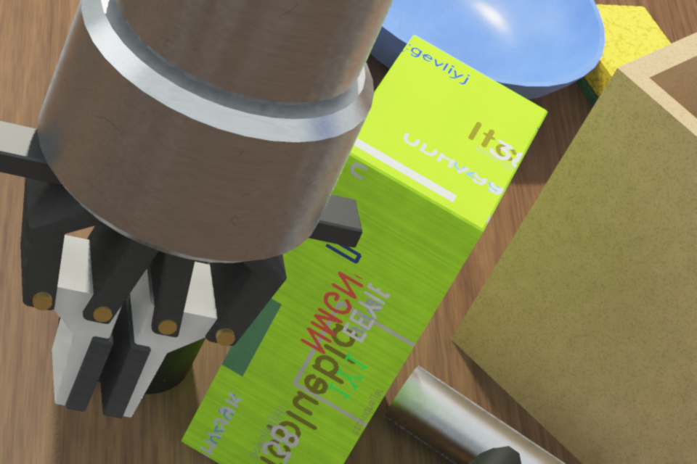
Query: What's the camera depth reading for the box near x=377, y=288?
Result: 0.88 metres
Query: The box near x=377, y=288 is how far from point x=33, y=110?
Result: 0.26 metres
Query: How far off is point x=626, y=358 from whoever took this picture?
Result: 1.01 metres
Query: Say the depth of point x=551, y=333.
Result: 1.03 metres
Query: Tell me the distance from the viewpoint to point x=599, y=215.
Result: 1.00 metres
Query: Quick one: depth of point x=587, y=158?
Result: 0.99 metres
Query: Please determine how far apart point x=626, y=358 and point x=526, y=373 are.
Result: 0.06 metres
